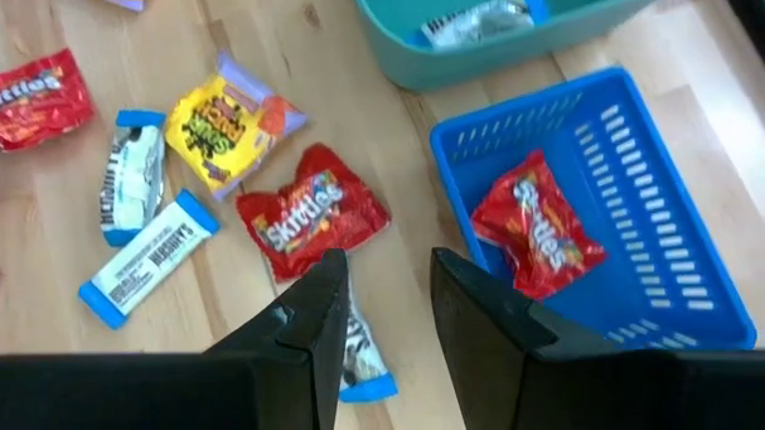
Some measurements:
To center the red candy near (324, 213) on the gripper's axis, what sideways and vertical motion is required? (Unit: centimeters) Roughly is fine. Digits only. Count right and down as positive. [-3, 4]
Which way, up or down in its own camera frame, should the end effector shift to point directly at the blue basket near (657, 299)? down
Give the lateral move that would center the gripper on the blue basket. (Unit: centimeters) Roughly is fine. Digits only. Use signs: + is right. 16
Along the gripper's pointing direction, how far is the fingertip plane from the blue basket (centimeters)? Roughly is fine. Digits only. 10
